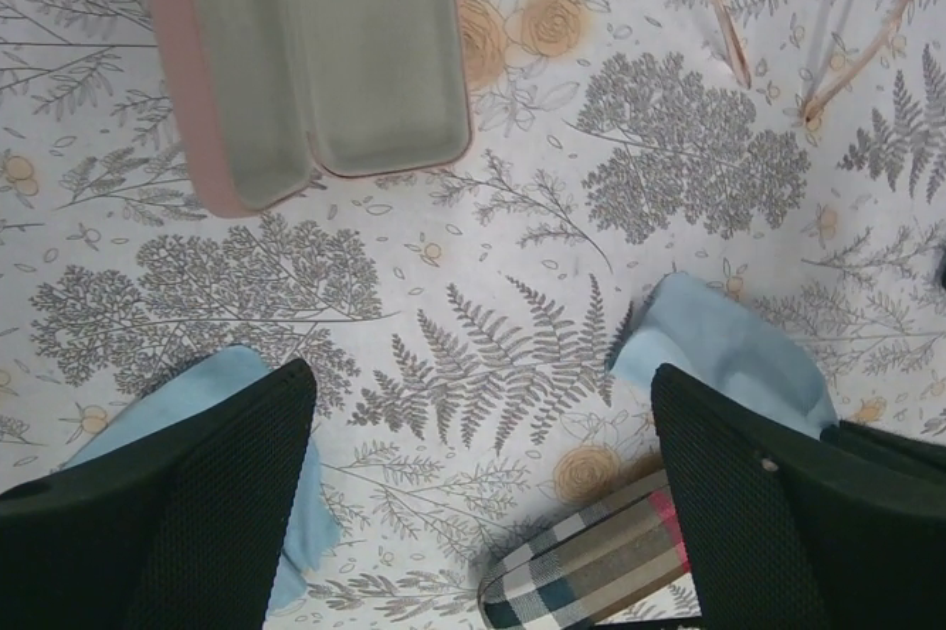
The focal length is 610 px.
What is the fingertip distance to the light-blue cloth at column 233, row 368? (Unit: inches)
roughly 7.3 inches
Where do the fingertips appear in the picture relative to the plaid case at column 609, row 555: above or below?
above
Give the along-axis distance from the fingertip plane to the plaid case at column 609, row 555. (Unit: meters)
roughly 0.020 meters
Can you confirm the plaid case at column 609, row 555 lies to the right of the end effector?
yes
